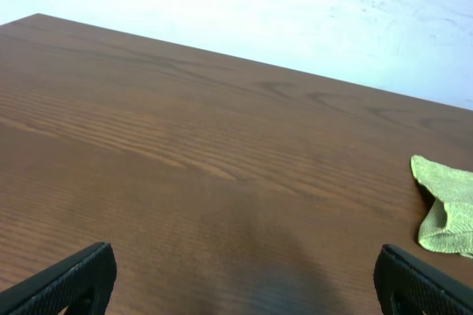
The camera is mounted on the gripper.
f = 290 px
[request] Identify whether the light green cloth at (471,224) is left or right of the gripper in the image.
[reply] Right
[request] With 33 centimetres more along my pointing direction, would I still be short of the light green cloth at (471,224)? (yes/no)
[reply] No
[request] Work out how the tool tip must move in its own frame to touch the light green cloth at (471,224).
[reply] 26.6 centimetres to the right, 14.1 centimetres down, 19.0 centimetres forward
